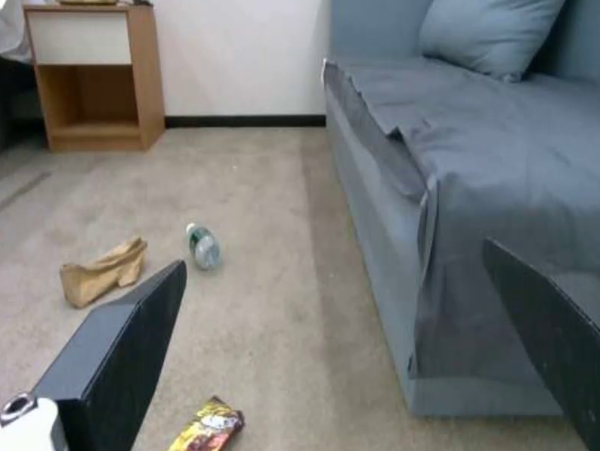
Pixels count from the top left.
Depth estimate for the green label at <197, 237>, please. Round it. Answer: ~88 centimetres
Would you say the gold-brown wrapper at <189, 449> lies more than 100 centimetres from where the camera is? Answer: no
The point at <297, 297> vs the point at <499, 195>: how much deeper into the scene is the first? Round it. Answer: ~40 centimetres
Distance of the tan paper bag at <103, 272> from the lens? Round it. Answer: ~82 centimetres
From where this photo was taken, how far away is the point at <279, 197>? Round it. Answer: ~123 centimetres
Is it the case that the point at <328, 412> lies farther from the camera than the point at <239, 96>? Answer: no
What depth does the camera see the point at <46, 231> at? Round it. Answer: ~104 centimetres
